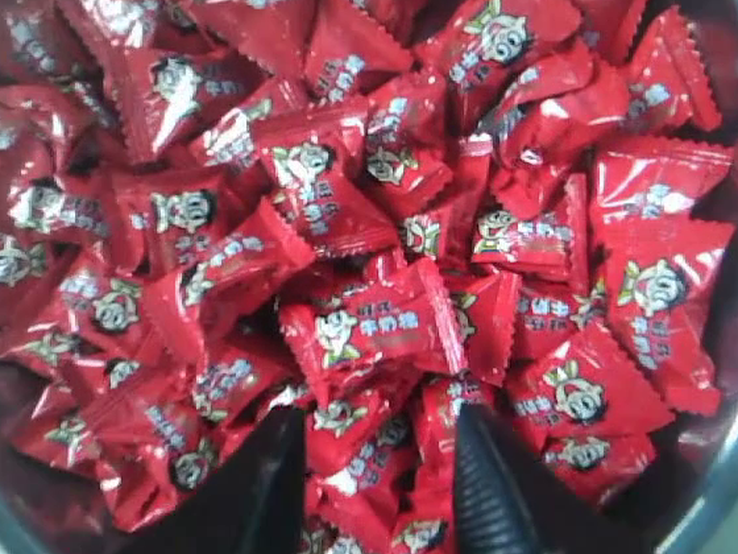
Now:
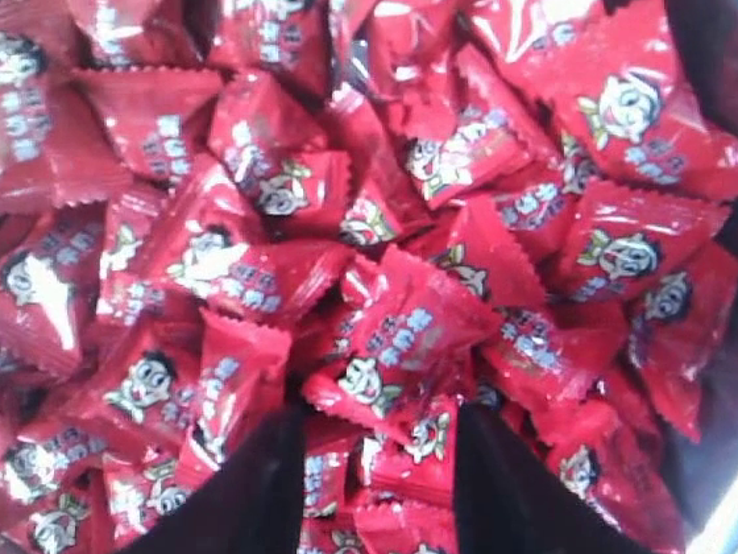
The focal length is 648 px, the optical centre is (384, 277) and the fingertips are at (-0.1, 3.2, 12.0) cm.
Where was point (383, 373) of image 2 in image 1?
[355, 335]
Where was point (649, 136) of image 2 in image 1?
[659, 316]
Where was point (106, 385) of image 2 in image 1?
[159, 188]
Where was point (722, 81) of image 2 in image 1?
[730, 324]
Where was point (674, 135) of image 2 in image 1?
[676, 328]
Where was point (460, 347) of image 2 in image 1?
[420, 364]
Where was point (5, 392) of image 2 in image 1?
[84, 138]
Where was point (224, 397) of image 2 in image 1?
[236, 258]
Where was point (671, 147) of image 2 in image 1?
[668, 336]
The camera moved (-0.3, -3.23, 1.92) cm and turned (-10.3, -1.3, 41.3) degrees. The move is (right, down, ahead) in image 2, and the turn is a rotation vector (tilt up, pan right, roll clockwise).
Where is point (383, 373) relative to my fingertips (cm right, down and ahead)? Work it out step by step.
Match in image 1: (355, 335)
Lens distortion: small
Corrected for the turn = (355, 335) rotated by (10.3, 1.3, -41.3) degrees = (374, 228)
Parallax in y = 228 - 373 = -145 px
Pixels from centre = 228 - 277 = -49 px
Depth = (focal length * move down - pixels from centre * move ahead) / parallax = (648 * (-3.23) - (-49) * 1.92) / (-145) = (-2093.04 - (-94.08)) / (-145) = -1998.96 / (-145) = 13.8 cm
Right of the camera = (x - centre x) * depth / focal length = (383 - 384) * 13.8 / 648 = 0.0 cm
Down from the camera = (y - centre y) * depth / focal length = (373 - 277) * 13.8 / 648 = 2.0 cm
From the fingertips = (right, down, depth) - fingertips = (0.0, 2.0, 13.8) - (-0.1, 3.2, 12.0) = (0.1, -1.2, 1.8) cm
Would closing now pinch that exact spot? no
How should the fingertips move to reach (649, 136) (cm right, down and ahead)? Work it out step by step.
Match in image 1: (659, 316)
Lens distortion: small
Corrected for the turn = (659, 316) rotated by (10.3, 1.3, -41.3) degrees = (599, 3)
Parallax in y = 3 - 136 = -133 px
Pixels from centre = 3 - 277 = -274 px
Depth = (focal length * move down - pixels from centre * move ahead) / parallax = (648 * (-3.23) - (-274) * 1.92) / (-133) = (-2093.04 - (-526.08)) / (-133) = -1566.96 / (-133) = 11.8 cm
Right of the camera = (x - centre x) * depth / focal length = (649 - 384) * 11.8 / 648 = 4.8 cm
Down from the camera = (y - centre y) * depth / focal length = (136 - 277) * 11.8 / 648 = -2.6 cm
From the fingertips = (right, down, depth) - fingertips = (4.8, -2.6, 11.8) - (-0.1, 3.2, 12.0) = (4.9, -5.8, -0.2) cm
Would closing now pinch that exact spot? no
